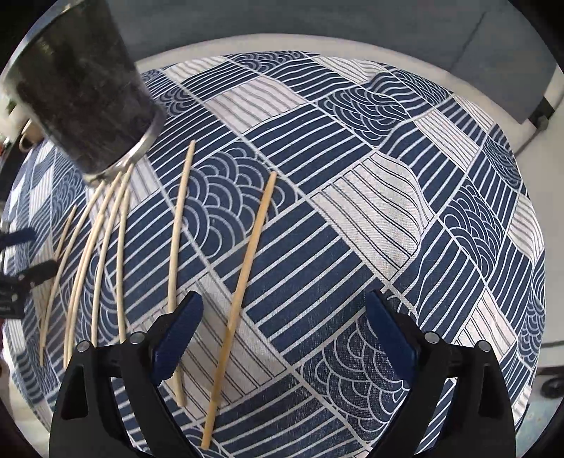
From the lens, the surface at (196, 131) is about 16.3 centimeters away.
From the lens, the surface at (335, 215) is about 13.3 centimeters away.
From the lens, the surface at (266, 375) is about 10.2 centimeters away.
From the lens, the surface at (310, 368) is about 10.3 centimeters away.
From the lens, the surface at (314, 347) is about 10.7 centimeters away.
From the lens, the surface at (424, 198) is about 13.7 centimeters away.
The surface at (335, 215) and the surface at (424, 198) are 7.5 centimeters apart.
The surface at (344, 329) has a depth from the camera of 11.0 centimeters.
